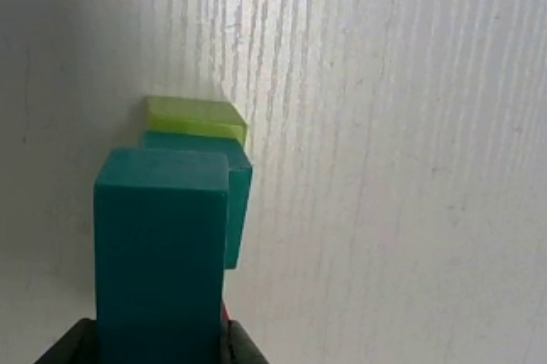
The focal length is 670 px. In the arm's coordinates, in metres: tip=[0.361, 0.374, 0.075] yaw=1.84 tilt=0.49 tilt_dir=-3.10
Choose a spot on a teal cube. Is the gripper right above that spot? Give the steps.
Teal cube: pixel (160, 200)
Going straight down, the gripper lands at: (160, 336)
Offset right in the picture ≈ 0.000 m
Offset up in the picture ≈ 0.036 m
Picture right, in the arm's axes = (cos(yaw), sin(yaw)) = (cos(1.84), sin(1.84)) = (-0.266, 0.964)
Picture up, in the arm's axes = (-sin(yaw), cos(yaw)) = (-0.964, -0.266)
Move = offset right × picture right + offset up × picture up = 0.000 × (-0.266, 0.964) + 0.036 × (-0.964, -0.266) = (-0.035, -0.010) m
Target = tip + move = (0.361, 0.374) + (-0.035, -0.010) = (0.326, 0.364) m
Length of the move = √((-0.035)² + (-0.010)²) = 0.036 m
Lined up (within 0.02 m)? 0.036 ≥ 0.02, so no
